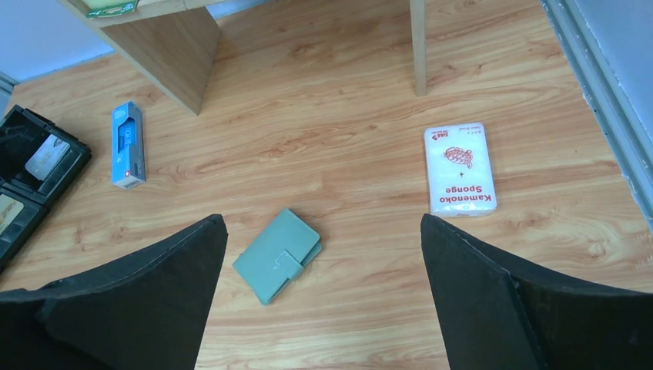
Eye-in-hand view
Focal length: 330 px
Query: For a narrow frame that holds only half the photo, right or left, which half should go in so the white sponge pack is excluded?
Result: Left.
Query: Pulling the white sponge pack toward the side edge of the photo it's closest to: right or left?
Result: Right.
